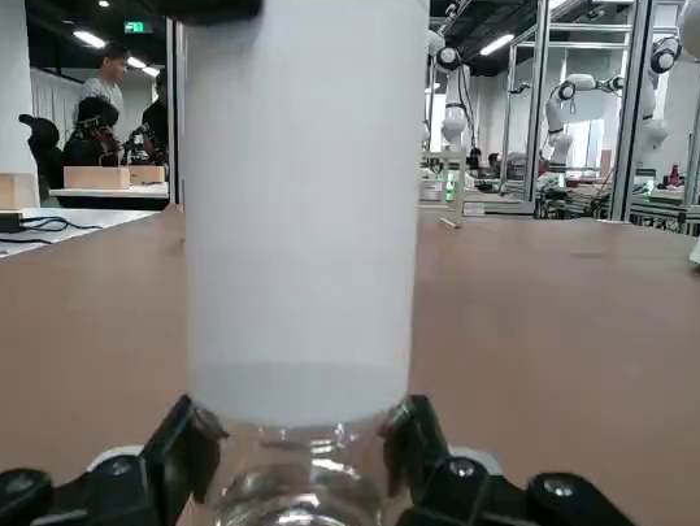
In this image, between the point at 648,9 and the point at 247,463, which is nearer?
the point at 247,463

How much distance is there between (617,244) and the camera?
3.024ft

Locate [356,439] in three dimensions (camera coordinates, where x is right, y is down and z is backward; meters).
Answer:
(0.001, 0.040, -0.116)

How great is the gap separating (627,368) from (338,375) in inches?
12.30

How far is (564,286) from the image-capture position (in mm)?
586

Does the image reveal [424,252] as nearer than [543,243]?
Yes

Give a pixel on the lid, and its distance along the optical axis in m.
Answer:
(303, 181), 0.099 m

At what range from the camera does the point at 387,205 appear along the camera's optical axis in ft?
0.351

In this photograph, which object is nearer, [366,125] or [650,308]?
[366,125]

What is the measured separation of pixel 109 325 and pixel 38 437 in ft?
0.551

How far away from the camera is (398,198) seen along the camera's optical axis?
10.8 centimetres

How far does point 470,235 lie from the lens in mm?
982

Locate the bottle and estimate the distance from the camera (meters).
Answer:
(300, 509), 0.118 meters

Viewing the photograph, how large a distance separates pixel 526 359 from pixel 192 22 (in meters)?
0.328

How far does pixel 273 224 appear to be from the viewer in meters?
0.101

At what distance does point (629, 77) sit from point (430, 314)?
1.261m

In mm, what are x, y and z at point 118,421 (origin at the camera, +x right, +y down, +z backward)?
(-118, 81, -253)

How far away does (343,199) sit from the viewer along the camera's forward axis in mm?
102

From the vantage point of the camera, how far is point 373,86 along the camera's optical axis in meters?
0.099
